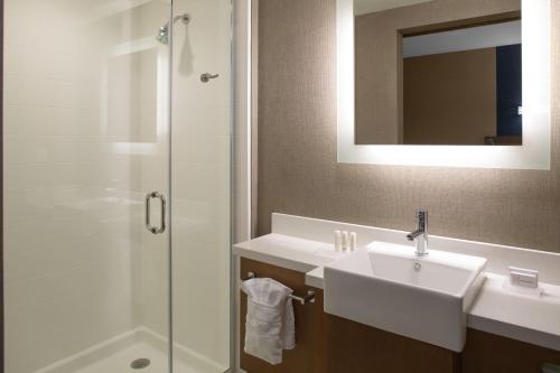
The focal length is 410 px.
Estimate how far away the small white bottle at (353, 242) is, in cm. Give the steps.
Edges: (353, 231), (354, 250)
True span ~ 8.1 cm
Span in the image = sqrt((354 - 353)**2 + (250 - 231)**2) = 19 px
Distance = focal length * true span / span in the image = 410 * 8.1 / 19 = 174.8 cm
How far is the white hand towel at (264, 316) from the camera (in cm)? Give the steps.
Edges: (268, 277), (272, 365)
True span ~ 34.4 cm
Span in the image = sqrt((272 - 268)**2 + (365 - 277)**2) = 88 px
Distance = focal length * true span / span in the image = 410 * 34.4 / 88 = 160.3 cm
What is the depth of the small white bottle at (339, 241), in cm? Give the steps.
Edges: (338, 230), (338, 251)
True span ~ 9.1 cm
Span in the image = 251 - 230 = 21 px
Distance = focal length * true span / span in the image = 410 * 9.1 / 21 = 177.7 cm
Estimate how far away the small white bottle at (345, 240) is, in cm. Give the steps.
Edges: (345, 230), (346, 250)
True span ~ 8.7 cm
Span in the image = sqrt((346 - 345)**2 + (250 - 230)**2) = 20 px
Distance = focal length * true span / span in the image = 410 * 8.7 / 20 = 178.3 cm
